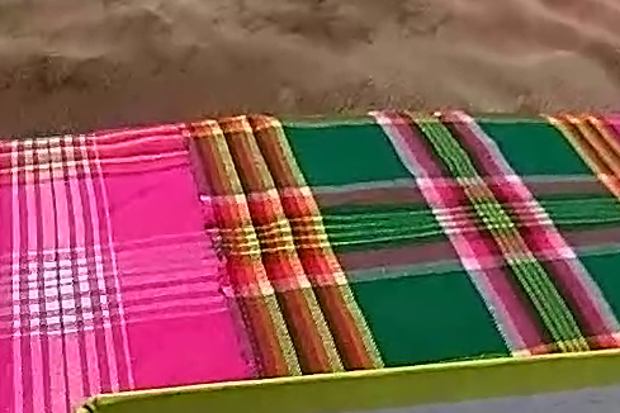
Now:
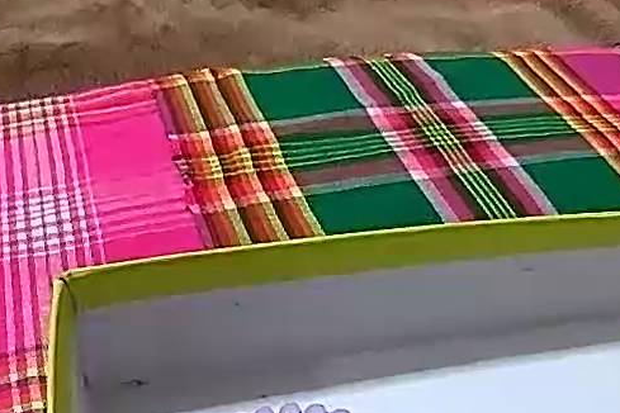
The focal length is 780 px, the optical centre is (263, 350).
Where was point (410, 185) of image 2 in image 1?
[461, 276]
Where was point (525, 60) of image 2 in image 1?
[580, 128]
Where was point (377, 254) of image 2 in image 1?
[435, 387]
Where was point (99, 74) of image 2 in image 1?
[122, 101]
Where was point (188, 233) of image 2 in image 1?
[220, 322]
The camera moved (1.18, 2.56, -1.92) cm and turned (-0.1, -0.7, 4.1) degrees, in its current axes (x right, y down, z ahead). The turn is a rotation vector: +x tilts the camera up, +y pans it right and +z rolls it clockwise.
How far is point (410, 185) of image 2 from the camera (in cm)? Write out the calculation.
Match in image 1: (461, 276)
Lens distortion: small
With the camera's turn undone = (461, 276) rotated by (0.1, 0.7, -4.1) degrees = (465, 260)
Shift in y = 260 - 185 = 75 px
Pixels from centre = 260 - 350 = -90 px
Depth = (focal length × move down - pixels from centre × move ahead) / shift = (780 × 2.56 - (-90) × (-1.92)) / 75 = (1996.8 - 172.8) / 75 = 1824 / 75 = 24.3 cm
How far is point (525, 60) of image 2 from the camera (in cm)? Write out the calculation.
Match in image 1: (580, 128)
Lens distortion: too large to triangulate
Depth ≈ 30.3 cm
